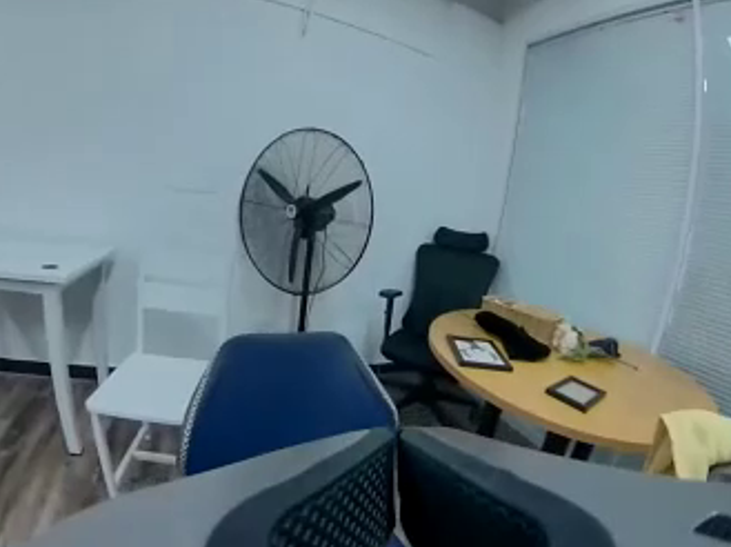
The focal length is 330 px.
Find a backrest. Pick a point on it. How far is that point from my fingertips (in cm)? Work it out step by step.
Where the fingertips would meet: at (414, 418), depth ≈ 11.0 cm
Backrest: at (458, 270), depth ≈ 201.5 cm
Forward = object depth - fingertip depth = 201.5 - 11.0 = 190.5 cm
Right of the fingertips ≈ 40.4 cm
Down from the fingertips ≈ -1.8 cm
Total distance = sqrt(forward^2 + right^2 + down^2) = sqrt(190.5^2 + 40.4^2 + (-1.8)^2) = 194.7 cm
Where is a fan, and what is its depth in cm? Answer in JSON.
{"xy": [305, 203], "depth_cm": 147.2}
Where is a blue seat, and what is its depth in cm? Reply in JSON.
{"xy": [269, 394], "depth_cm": 59.1}
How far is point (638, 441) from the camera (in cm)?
56.5
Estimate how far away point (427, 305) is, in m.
2.000
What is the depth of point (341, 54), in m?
1.674
